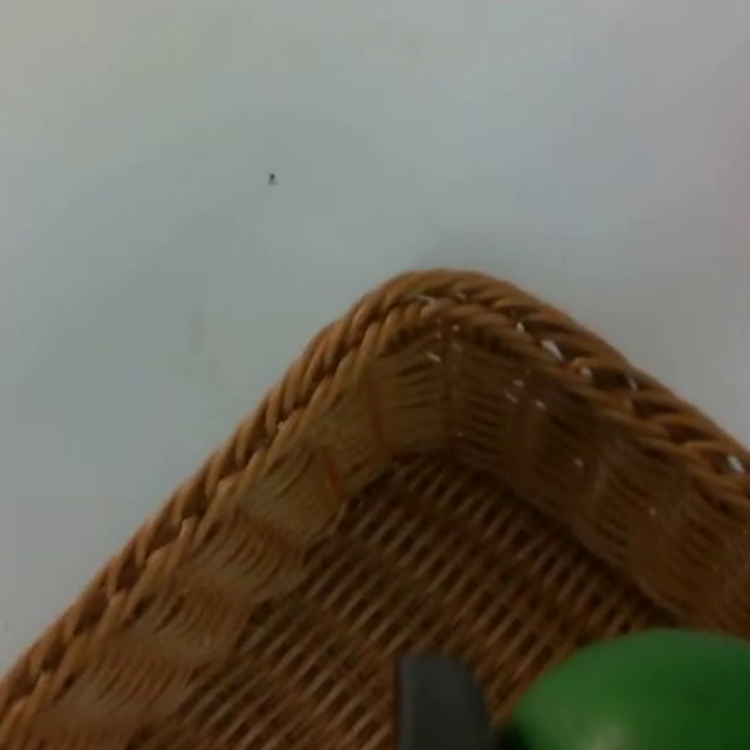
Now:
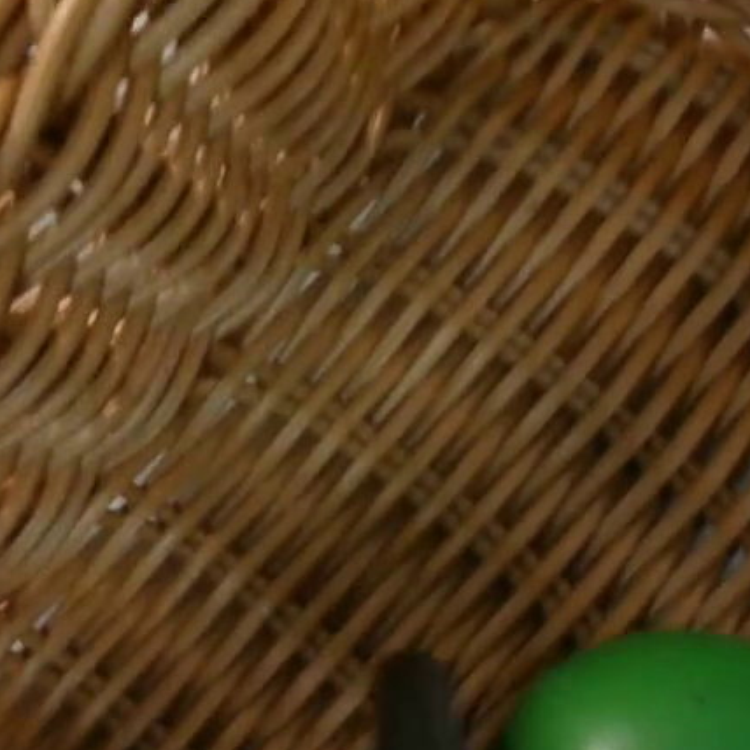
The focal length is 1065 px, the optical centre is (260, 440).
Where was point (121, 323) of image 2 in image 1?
[229, 591]
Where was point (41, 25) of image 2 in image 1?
[220, 485]
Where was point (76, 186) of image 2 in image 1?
[220, 537]
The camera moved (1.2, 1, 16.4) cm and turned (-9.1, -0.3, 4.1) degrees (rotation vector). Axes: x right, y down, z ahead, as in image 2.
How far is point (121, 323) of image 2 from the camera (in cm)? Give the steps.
Match in image 1: (229, 591)
Lens distortion: small
Corrected for the turn = (229, 591) rotated by (9.1, 0.3, -4.1) degrees = (240, 423)
Parallax in x = 240 - 121 = 119 px
Pixels from centre = 240 - 260 = -20 px
Depth = (focal length × move right - pixels from centre × move ahead) / parallax = (1065 × 1.2 - (-20) × 16.4) / 119 = (1278 - (-328)) / 119 = 1606 / 119 = 13.5 cm
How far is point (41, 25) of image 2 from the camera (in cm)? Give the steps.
Match in image 1: (220, 485)
Lens distortion: small
Corrected for the turn = (220, 485) rotated by (9.1, 0.3, -4.1) degrees = (223, 318)
Parallax in y = 318 - 25 = 293 px
Pixels from centre = 318 - 440 = -122 px
Depth = (focal length × move down - pixels from centre × move ahead) / parallax = (1065 × 1 - (-122) × 16.4) / 293 = (1065 - (-2000.8)) / 293 = 3065.8 / 293 = 10.5 cm
